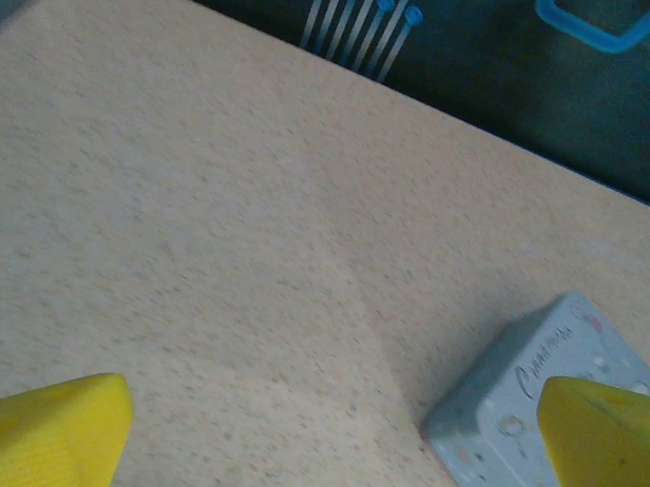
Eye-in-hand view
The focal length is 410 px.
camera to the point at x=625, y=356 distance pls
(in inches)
13.0 inches
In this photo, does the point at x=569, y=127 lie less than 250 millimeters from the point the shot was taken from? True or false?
false
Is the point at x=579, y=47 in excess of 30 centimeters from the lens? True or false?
true
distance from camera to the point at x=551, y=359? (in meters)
0.303 meters
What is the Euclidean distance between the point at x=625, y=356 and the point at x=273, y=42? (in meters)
0.494 meters
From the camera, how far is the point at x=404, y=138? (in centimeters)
49.8 centimeters
